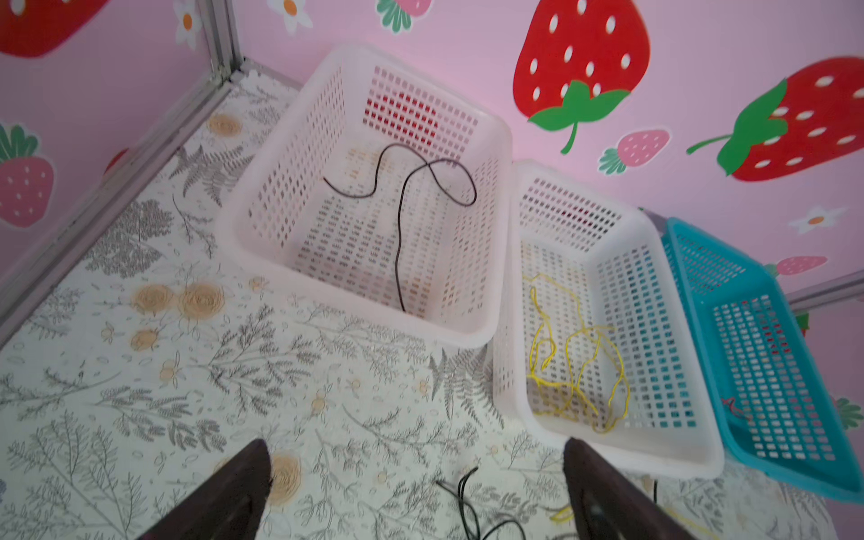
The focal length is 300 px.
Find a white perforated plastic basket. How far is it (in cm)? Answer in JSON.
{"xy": [301, 235], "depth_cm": 37.3}
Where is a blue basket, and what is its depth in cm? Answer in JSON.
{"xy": [775, 411], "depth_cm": 47.8}
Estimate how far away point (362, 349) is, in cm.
35.0
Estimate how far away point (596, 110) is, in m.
0.45
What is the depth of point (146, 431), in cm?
25.9
